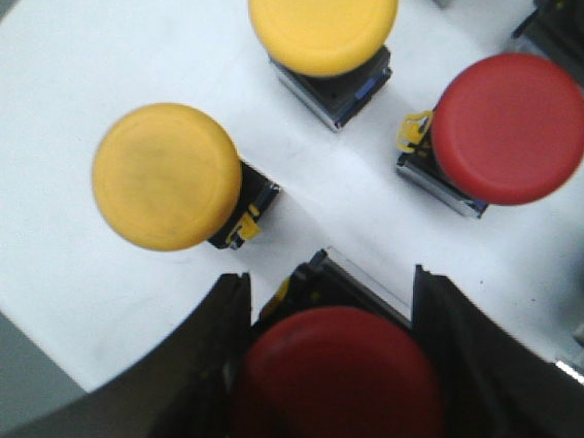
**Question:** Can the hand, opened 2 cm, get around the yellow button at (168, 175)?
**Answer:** no

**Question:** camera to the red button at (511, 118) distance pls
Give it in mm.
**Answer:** The depth of the red button at (511, 118) is 125 mm.

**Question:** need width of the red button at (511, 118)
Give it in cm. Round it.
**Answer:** To grasp the red button at (511, 118), the gripper must open about 4 cm.

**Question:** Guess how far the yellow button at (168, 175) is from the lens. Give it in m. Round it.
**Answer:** Along the camera's viewing axis, the yellow button at (168, 175) is 0.13 m out.

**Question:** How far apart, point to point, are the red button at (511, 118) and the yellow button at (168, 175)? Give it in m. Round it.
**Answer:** The distance from the red button at (511, 118) to the yellow button at (168, 175) is 0.09 m.

